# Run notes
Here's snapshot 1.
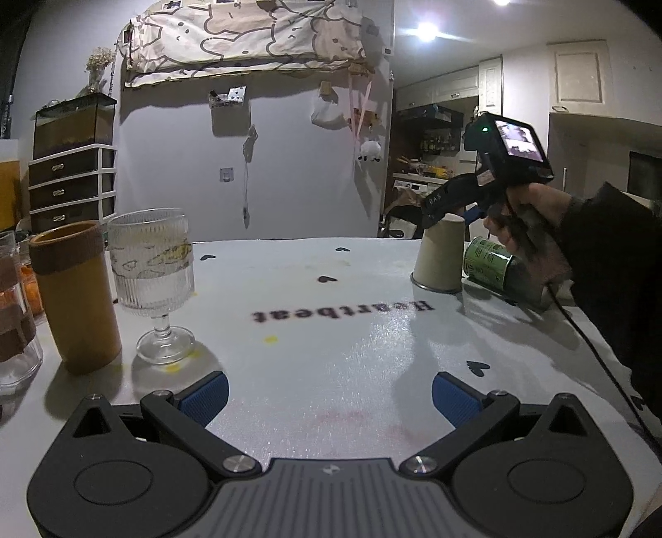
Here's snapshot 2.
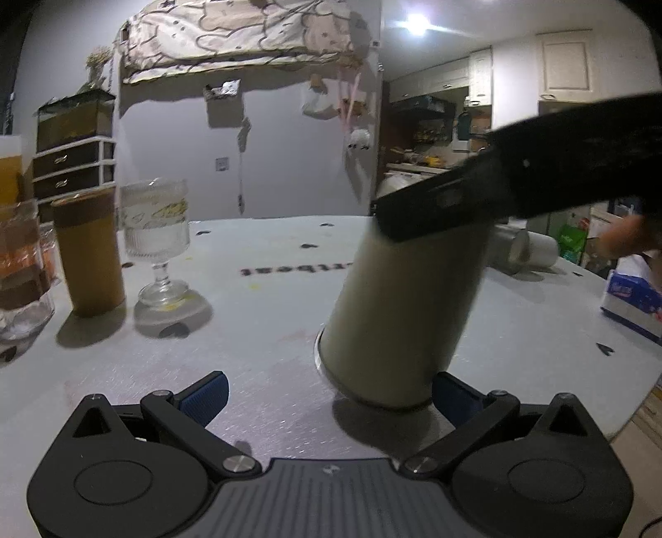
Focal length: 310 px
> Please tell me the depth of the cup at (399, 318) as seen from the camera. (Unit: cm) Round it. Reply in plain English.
It's about 13 centimetres away.
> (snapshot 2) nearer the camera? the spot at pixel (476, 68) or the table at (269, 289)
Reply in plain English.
The table at (269, 289), it seems.
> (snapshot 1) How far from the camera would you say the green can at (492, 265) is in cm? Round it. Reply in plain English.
Estimated at 43 centimetres.
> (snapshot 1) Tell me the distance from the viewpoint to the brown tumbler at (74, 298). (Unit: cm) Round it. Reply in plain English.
Maybe 18 centimetres.
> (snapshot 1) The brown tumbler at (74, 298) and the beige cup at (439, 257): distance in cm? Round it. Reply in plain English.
Looks like 45 centimetres.
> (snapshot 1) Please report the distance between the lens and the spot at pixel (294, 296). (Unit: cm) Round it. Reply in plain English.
It's about 38 centimetres away.
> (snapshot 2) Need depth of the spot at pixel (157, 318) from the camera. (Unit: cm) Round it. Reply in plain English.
Roughly 26 centimetres from the viewpoint.
